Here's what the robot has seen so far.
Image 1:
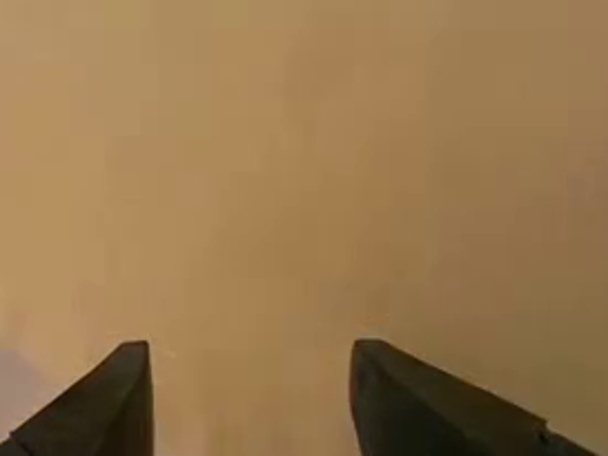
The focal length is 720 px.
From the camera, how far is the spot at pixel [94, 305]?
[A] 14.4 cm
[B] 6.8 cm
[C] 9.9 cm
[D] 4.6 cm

A

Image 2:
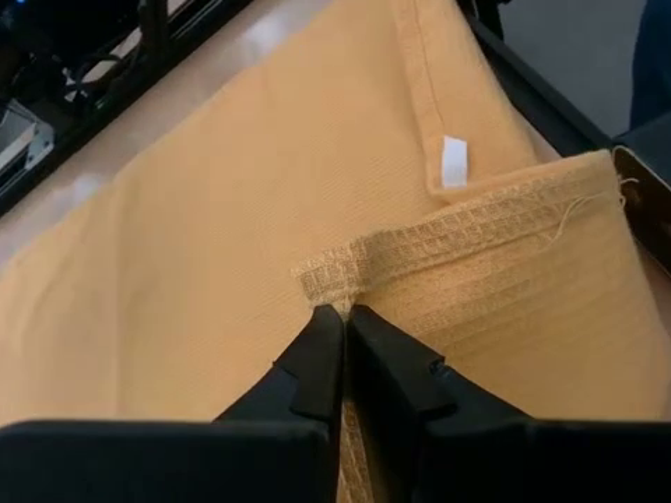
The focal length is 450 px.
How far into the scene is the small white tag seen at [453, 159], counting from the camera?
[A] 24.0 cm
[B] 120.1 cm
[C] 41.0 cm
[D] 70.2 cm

A

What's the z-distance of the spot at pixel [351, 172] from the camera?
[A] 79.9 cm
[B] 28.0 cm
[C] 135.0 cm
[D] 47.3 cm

B

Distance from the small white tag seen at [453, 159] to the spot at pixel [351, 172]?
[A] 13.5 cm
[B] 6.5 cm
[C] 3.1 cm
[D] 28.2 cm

B

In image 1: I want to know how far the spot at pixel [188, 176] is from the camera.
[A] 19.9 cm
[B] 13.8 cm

B

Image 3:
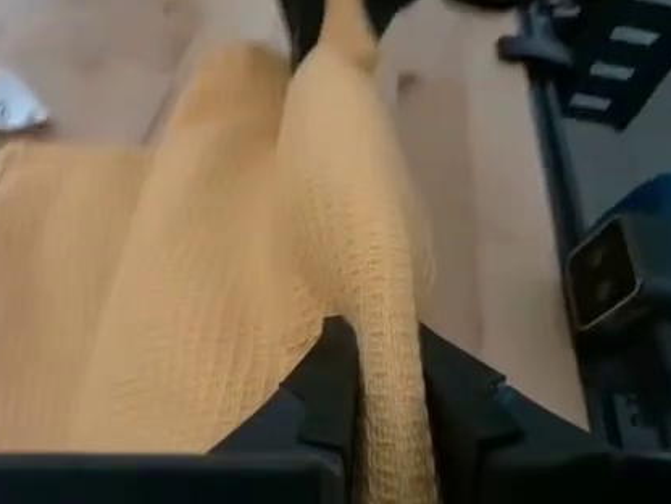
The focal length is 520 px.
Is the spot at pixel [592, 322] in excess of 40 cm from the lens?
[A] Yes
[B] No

B

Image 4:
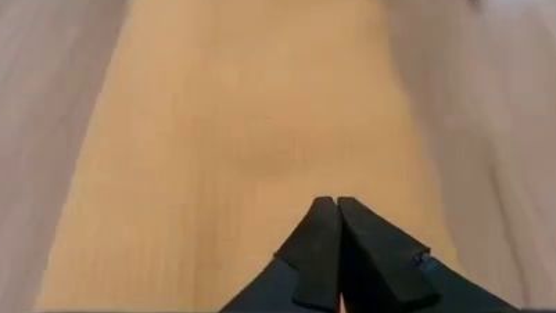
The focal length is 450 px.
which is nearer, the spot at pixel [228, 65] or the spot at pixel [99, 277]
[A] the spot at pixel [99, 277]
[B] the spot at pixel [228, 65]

A

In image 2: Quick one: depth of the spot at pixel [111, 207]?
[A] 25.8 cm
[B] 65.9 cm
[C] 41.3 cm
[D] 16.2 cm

C

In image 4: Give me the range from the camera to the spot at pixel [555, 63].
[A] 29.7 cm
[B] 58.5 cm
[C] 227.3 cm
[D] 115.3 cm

A

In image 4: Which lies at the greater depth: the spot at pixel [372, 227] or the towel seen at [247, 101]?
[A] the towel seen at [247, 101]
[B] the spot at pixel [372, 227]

A

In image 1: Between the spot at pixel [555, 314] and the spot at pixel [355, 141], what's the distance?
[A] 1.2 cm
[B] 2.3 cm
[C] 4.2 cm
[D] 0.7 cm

C

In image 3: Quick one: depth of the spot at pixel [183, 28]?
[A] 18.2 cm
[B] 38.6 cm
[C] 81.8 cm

B

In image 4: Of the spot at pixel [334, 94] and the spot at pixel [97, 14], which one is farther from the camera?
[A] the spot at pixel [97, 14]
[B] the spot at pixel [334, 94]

A

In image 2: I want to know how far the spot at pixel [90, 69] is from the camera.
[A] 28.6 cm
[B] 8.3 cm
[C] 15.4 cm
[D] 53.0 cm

D

